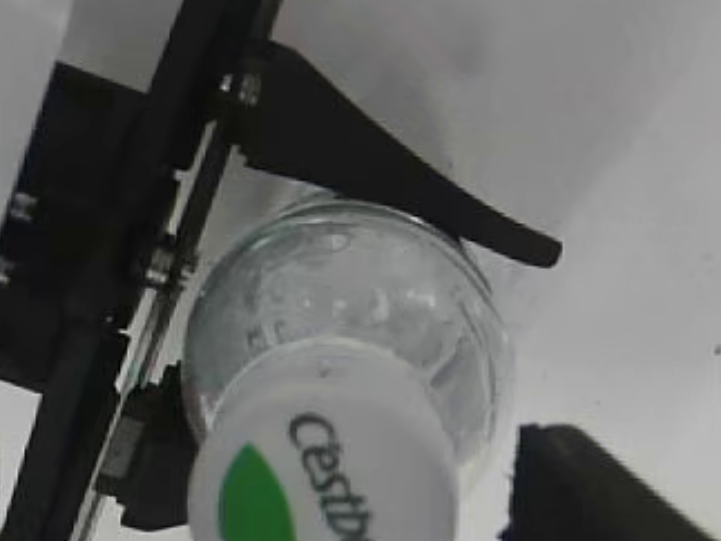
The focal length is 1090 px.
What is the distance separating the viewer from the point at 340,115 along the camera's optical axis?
0.695 ft

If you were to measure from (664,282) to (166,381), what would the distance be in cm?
13.2

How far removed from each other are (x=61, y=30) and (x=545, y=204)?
0.573ft

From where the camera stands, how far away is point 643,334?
11.54 inches

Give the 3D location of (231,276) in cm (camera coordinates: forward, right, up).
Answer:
(19.2, -2.3, -0.1)

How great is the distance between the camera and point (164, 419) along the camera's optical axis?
0.729 ft

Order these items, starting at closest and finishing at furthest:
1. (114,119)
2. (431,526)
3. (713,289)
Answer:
1. (431,526)
2. (114,119)
3. (713,289)

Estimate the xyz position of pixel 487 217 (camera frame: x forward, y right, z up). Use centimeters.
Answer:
(22.3, 2.5, 1.1)

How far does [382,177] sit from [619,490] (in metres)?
0.119

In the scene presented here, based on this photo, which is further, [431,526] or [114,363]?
[114,363]

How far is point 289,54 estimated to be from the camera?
0.693 ft

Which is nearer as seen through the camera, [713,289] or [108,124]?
[108,124]

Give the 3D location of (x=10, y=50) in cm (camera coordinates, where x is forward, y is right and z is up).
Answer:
(14.0, -4.6, 2.9)

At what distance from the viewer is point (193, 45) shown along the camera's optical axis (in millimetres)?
211

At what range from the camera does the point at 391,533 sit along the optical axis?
4.73 inches

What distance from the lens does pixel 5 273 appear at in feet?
0.621

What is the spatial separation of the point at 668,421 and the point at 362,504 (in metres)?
0.192

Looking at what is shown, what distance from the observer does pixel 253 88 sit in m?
0.212

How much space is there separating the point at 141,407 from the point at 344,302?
7.1cm

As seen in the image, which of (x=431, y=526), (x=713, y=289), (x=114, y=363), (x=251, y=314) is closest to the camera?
(x=431, y=526)

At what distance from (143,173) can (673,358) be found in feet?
0.515

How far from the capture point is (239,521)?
12.1cm

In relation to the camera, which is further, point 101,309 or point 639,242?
point 639,242
